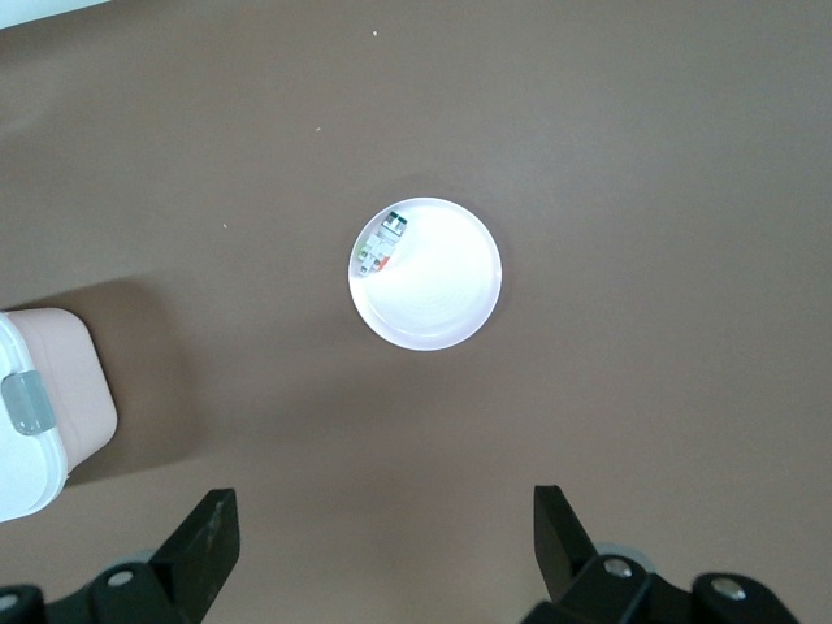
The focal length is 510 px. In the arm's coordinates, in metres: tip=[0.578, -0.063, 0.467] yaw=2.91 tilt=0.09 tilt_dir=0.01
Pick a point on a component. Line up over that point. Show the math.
Component: at (384, 246)
Where the gripper would land: (439, 310)
Offset right in the picture: about -0.063 m
Offset up in the picture: about 0.080 m
Picture right, in the arm's axes = (cos(yaw), sin(yaw)) = (cos(2.91), sin(2.91)) = (-0.973, 0.230)
Picture up, in the arm's axes = (-sin(yaw), cos(yaw)) = (-0.230, -0.973)
Move = offset right * picture right + offset up * picture up = -0.063 * (-0.973, 0.230) + 0.080 * (-0.230, -0.973) = (0.043, -0.092) m
Target = tip + move = (0.578, -0.063) + (0.043, -0.092) = (0.621, -0.155) m
Length of the move = sqrt(0.043^2 + (-0.092)^2) = 0.102 m
Lined up already (within 0.02 m)? 0.102 >= 0.02, so no
